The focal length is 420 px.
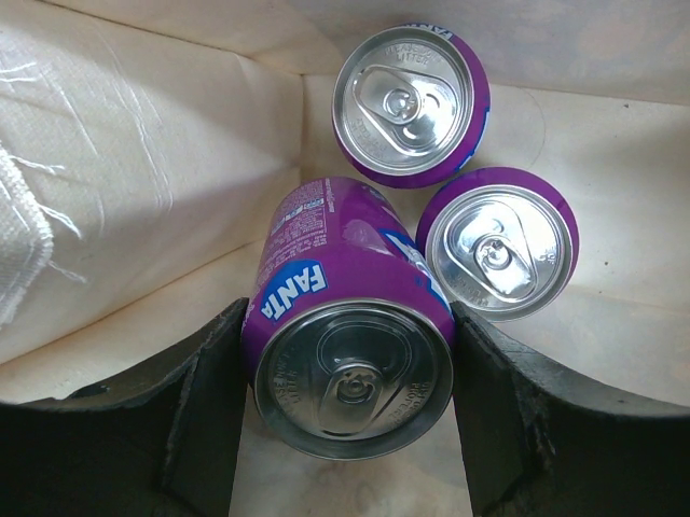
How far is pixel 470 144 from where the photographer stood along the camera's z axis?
6.32 inches

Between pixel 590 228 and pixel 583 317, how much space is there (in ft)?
0.183

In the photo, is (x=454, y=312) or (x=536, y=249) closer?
(x=454, y=312)

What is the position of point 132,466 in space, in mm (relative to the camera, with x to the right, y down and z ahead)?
(-34, 32, 64)

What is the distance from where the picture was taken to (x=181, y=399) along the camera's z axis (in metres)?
0.081

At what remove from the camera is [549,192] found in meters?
0.157

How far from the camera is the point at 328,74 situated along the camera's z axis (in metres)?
0.269

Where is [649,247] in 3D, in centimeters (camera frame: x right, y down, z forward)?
(17.6, -0.7, 24.5)

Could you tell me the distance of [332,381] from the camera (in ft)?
0.373

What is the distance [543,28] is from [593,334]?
183mm

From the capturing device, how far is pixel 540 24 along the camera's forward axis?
0.174 metres

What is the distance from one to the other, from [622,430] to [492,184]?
12.1 centimetres

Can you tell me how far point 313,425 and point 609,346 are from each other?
0.731 ft

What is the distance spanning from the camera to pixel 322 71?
0.264 m

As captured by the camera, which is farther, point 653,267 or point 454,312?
point 653,267

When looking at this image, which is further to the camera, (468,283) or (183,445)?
(468,283)

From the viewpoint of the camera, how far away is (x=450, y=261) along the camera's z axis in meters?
0.167

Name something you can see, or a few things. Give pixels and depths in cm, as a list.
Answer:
- purple Fanta can [345,323]: 10.7 cm
